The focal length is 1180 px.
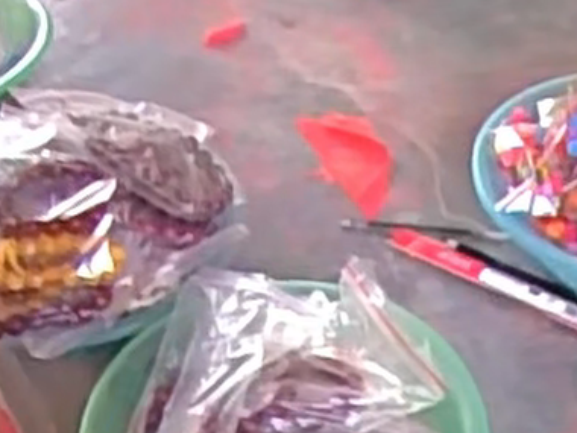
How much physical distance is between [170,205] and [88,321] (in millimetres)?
98

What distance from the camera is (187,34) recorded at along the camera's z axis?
1212 mm

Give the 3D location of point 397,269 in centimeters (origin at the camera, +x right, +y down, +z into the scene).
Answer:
(8.3, 4.1, 91.3)

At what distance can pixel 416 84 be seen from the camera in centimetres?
111.9

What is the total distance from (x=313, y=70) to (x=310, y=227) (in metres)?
0.236

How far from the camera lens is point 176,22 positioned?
123.8 cm

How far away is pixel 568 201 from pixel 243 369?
0.274m

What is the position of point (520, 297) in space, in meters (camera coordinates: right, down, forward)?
(0.170, 0.059, 0.880)

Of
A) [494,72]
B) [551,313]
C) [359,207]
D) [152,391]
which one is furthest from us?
[494,72]

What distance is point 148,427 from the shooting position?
743 millimetres

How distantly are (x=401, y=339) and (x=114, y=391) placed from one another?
190 mm

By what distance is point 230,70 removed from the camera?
1173 millimetres

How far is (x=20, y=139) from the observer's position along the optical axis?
0.896 metres

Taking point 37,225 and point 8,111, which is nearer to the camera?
point 37,225

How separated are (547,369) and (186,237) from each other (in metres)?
0.267

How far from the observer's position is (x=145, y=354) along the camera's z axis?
779 mm

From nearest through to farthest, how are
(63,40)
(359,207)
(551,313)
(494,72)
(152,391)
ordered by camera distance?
(152,391) < (551,313) < (359,207) < (494,72) < (63,40)

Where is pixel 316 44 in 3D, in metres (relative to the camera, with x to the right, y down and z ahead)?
(0.029, -0.175, 1.200)

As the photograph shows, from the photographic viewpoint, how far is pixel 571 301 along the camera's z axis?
863 mm

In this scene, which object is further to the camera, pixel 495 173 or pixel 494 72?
pixel 494 72

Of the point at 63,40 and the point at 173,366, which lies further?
the point at 63,40

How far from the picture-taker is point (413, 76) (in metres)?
1.136

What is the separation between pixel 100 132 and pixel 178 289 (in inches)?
5.15
